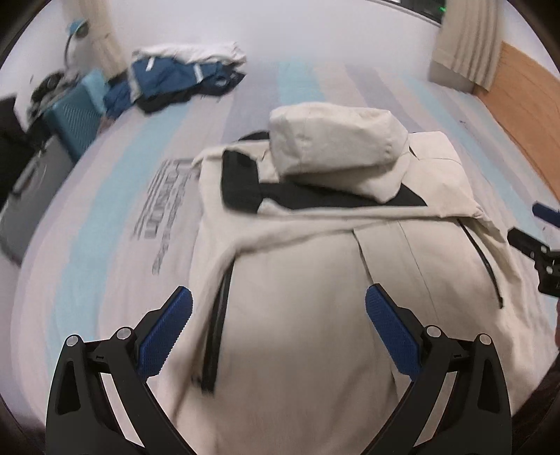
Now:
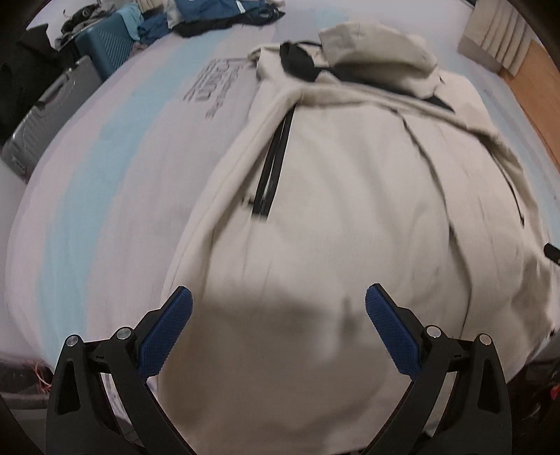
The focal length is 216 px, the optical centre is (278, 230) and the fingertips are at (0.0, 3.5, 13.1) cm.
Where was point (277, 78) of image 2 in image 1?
[214, 219]
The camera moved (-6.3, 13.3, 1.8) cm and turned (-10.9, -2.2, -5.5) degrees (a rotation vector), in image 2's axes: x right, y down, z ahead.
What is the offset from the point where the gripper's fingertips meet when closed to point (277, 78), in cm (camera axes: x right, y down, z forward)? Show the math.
In image 1: (214, 219)
Lens distortion: too large to triangulate
Estimated depth ~ 23.7 cm
Right of the camera ~ -0.2 cm
Down from the camera ~ -20.3 cm
Offset = (right, down, depth) - fingertips = (-0.2, -20.3, 23.7) - (0.0, 3.5, 13.1) = (-0.2, -23.8, 10.6) cm
Is that point where the fingertips would close? no
